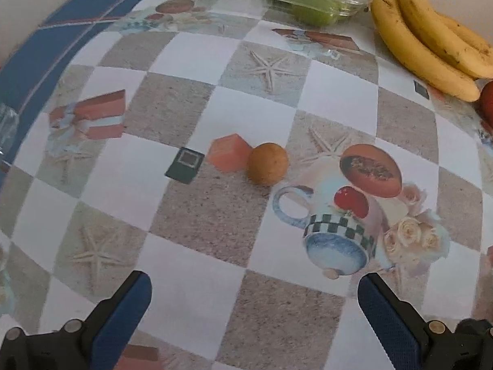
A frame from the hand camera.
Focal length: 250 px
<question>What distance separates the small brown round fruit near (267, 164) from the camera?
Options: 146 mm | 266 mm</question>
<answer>146 mm</answer>
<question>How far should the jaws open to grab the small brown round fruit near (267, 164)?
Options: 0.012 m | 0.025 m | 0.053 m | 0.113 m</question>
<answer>0.025 m</answer>
